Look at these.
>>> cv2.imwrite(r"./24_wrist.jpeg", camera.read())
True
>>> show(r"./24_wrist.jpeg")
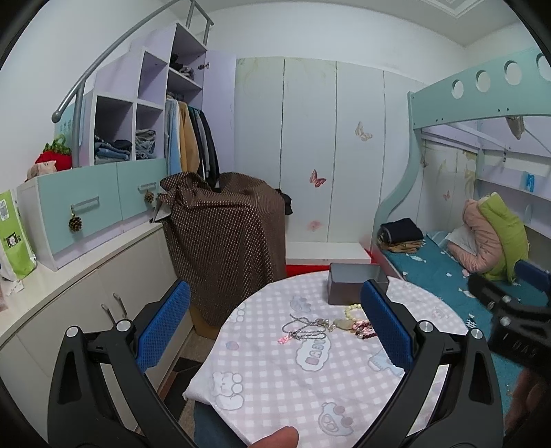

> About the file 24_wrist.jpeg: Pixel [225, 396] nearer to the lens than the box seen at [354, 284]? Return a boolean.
True
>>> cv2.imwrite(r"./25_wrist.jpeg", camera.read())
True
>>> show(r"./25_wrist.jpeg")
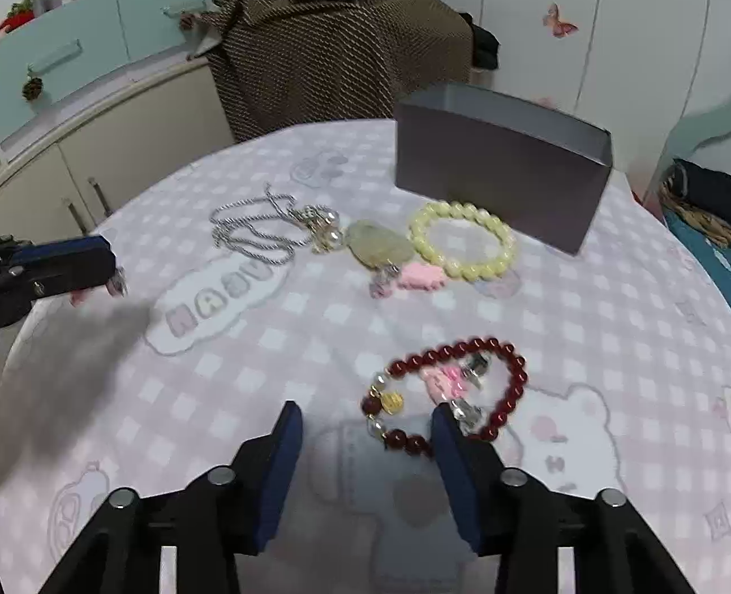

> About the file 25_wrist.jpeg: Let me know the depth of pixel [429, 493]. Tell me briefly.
Roughly 11.4 cm.
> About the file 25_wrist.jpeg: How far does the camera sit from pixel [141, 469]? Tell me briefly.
Approximately 11.7 cm.
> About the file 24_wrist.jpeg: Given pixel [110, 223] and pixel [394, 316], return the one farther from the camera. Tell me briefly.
Pixel [110, 223] is further away.
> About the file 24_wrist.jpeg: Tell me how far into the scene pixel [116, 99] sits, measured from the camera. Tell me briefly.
It's 57.9 cm away.
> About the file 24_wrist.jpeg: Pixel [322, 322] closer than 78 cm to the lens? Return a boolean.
True
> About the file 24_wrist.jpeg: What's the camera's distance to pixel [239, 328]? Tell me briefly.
Roughly 39.5 cm from the viewpoint.
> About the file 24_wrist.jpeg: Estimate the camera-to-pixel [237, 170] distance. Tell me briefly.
Somewhere near 155.6 cm.
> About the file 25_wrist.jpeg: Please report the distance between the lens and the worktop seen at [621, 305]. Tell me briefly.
The camera is 17.2 cm from the worktop seen at [621, 305].
